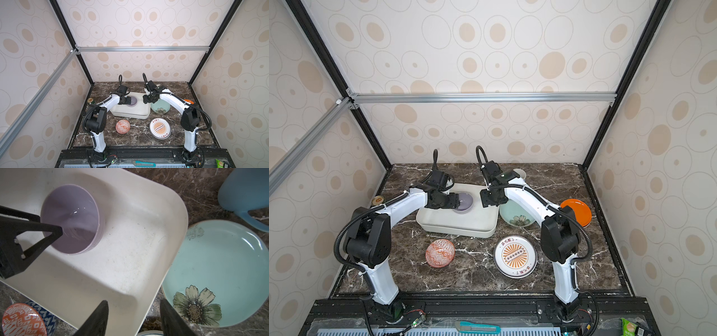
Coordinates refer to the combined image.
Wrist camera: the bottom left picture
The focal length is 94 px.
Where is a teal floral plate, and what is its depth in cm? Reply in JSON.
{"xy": [218, 262], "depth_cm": 19.1}
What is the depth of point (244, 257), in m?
0.181
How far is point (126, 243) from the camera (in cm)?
21.7
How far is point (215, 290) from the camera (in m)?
0.195
